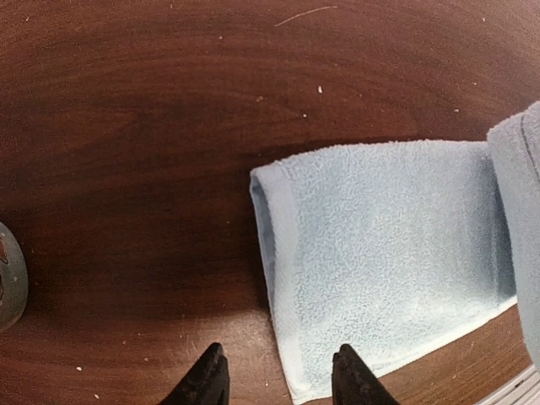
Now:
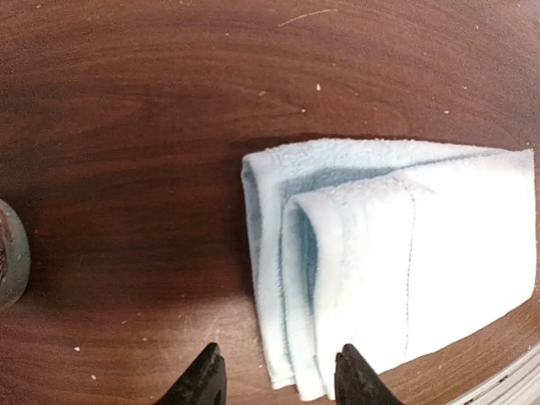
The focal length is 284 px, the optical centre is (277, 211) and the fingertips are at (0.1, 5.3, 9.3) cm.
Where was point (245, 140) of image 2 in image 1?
[243, 150]
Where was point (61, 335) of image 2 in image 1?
[63, 355]
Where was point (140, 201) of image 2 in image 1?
[135, 218]
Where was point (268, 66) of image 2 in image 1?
[265, 69]
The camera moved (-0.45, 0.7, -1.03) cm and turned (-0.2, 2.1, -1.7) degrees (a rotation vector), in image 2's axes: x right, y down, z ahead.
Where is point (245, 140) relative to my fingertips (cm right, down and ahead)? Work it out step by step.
In image 1: (243, 150)
Lens distortion: small
Corrected for the turn = (243, 150) rotated by (0.2, -2.1, 1.7) degrees = (234, 148)
Parallax in x = 234 - 245 = -11 px
Pixels from centre = 234 - 277 = -43 px
Depth = (focal length · move right - pixels from centre · move ahead) / parallax = (284 · (-0.45) - (-43) · (-1.03)) / (-11) = (-127.8 - 44.29) / (-11) = -172.09 / (-11) = 15.6 cm
Right of the camera = (x - centre x) · depth / focal length = (245 - 277) · 15.6 / 284 = -1.8 cm
Down from the camera = (y - centre y) · depth / focal length = (140 - 211) · 15.6 / 284 = -3.9 cm
From the fingertips = (right, down, depth) - fingertips = (-1.8, -3.9, 15.6) - (0.1, 5.3, 9.3) = (-1.9, -9.2, 6.3) cm
Between the fingers? no
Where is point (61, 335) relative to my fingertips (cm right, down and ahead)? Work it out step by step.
In image 1: (63, 355)
Lens distortion: too large to triangulate
Depth ≈ 13.6 cm
Right of the camera ≈ -14.1 cm
Down from the camera ≈ 8.1 cm
From the fingertips = (right, down, depth) - fingertips = (-14.1, 8.1, 13.6) - (0.1, 5.3, 9.3) = (-14.2, 2.8, 4.3) cm
Between the fingers? no
